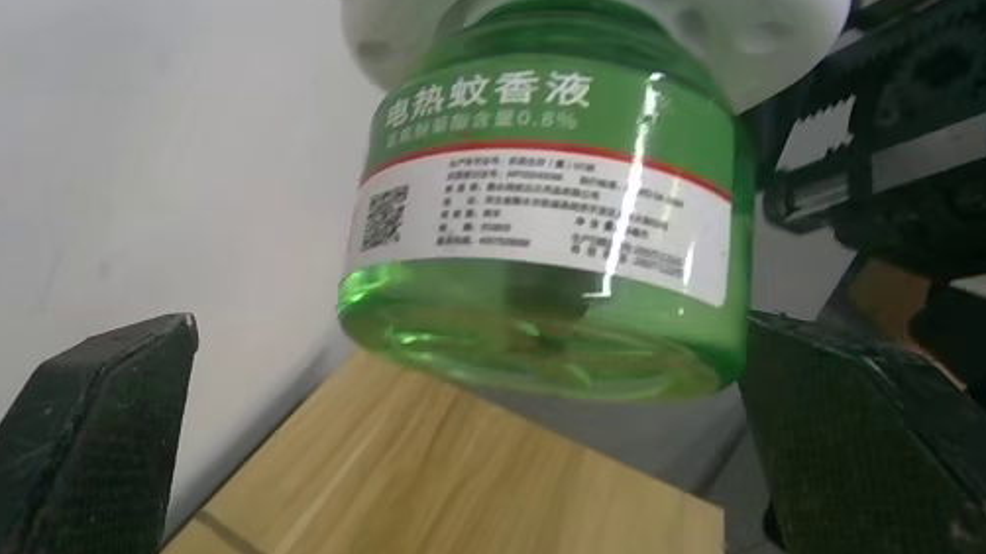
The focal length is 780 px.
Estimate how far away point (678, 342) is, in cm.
7.3
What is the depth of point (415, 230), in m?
0.074
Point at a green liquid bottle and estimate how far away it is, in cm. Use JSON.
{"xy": [550, 234], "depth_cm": 6.9}
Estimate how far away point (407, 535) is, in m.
0.451
